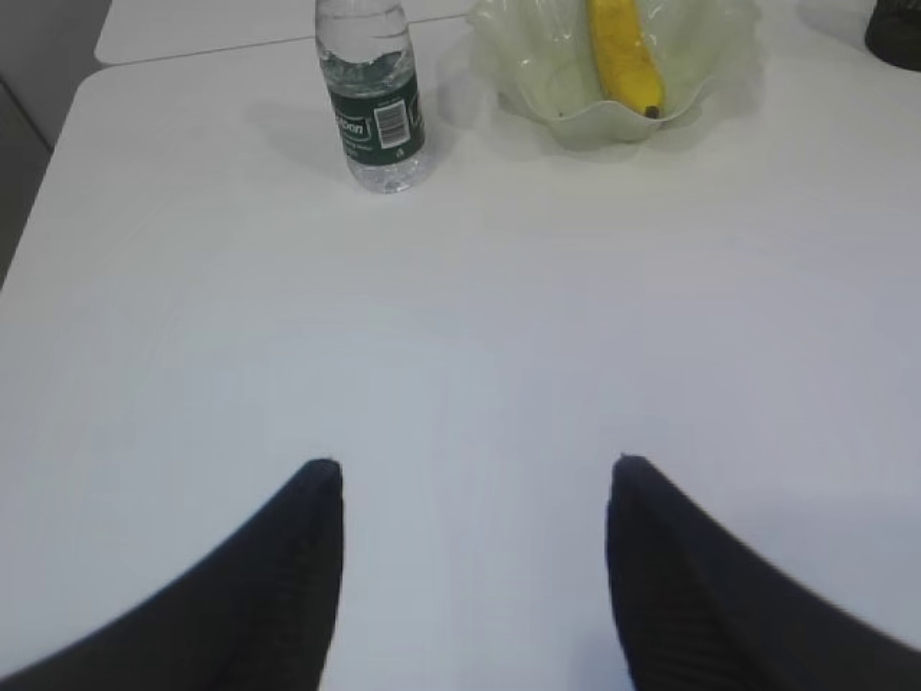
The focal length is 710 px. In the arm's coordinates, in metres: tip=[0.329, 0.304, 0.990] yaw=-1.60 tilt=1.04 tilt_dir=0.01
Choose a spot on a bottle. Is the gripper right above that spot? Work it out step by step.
Bottle: at (363, 35)
Where the gripper would land: below the picture
Offset right in the picture ~ -0.073 m
Offset up in the picture ~ 0.348 m
Picture right, in the arm's axes = (cos(yaw), sin(yaw)) = (cos(-1.60), sin(-1.60)) = (-0.029, -1.000)
Picture up, in the arm's axes = (-sin(yaw), cos(yaw)) = (1.000, -0.029)
Move = offset right * picture right + offset up * picture up = -0.073 * (-0.029, -1.000) + 0.348 * (1.000, -0.029) = (0.350, 0.063) m
New position = tip + move = (0.329, 0.304) + (0.350, 0.063) = (0.679, 0.367) m
Length of the move = sqrt(0.350**2 + 0.063**2) = 0.356 m
Lined up (within 0.02 m)? 0.356 >= 0.02, so no
